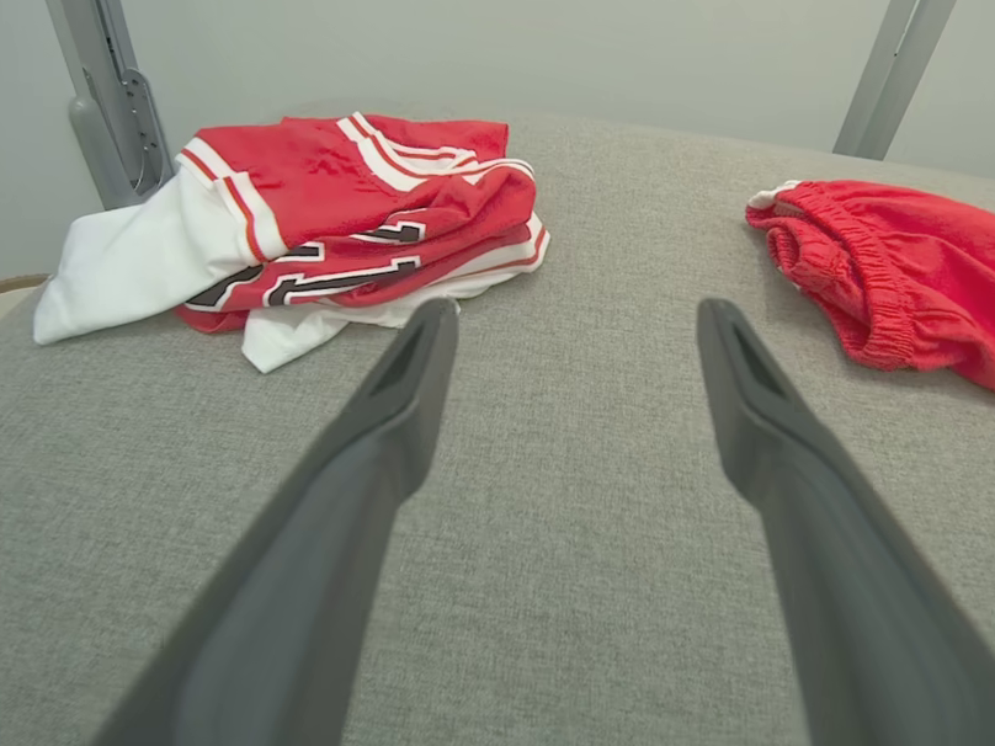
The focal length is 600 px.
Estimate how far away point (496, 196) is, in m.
0.264
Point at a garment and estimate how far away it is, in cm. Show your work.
Position in the image: (319, 213)
Endpoints: (57, 271), (533, 212)
Apparent span = √((533 - 57)² + (271 - 212)²) = 480 px
Actual span ≈ 22.1 cm
Distance from the camera = focal length · actual span / apparent span = 600 · 22.1 / 480 = 27.6 cm
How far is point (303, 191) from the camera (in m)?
0.292
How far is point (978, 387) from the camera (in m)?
0.276
